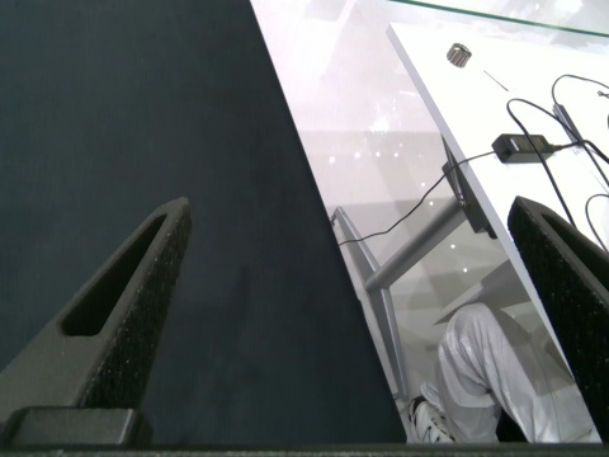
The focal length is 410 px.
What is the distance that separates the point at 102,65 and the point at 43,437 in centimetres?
63.8

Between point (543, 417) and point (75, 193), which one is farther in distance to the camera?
point (543, 417)

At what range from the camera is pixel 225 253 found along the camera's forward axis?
0.499 m

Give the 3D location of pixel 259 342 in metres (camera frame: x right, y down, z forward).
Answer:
(-0.050, 0.126, 0.457)

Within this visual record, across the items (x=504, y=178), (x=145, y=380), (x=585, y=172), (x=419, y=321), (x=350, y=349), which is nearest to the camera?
(x=145, y=380)

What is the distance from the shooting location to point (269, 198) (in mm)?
556

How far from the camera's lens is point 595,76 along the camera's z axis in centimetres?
108.7

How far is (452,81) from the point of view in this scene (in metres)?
0.857

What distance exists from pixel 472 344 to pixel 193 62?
0.769 meters

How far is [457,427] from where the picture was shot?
0.962m

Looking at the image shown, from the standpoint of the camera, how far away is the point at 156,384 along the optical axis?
1.341ft

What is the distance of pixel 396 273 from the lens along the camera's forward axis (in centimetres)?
110.0

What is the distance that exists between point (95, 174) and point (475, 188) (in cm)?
60.1

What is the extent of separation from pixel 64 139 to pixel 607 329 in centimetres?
57.7

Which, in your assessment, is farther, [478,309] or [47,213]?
[478,309]

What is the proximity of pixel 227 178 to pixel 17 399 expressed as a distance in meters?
0.495

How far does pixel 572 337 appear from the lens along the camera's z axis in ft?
0.307

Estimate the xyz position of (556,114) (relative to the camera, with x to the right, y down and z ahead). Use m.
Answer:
(0.568, -0.256, 0.912)

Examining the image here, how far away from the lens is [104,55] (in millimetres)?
600

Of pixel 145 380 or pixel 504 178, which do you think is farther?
pixel 504 178

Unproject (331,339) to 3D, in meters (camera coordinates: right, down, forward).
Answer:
(0.032, 0.130, 0.482)

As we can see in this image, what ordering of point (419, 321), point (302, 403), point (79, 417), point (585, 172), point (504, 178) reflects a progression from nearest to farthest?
point (79, 417) < point (302, 403) < point (504, 178) < point (585, 172) < point (419, 321)

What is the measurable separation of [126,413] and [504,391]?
914mm
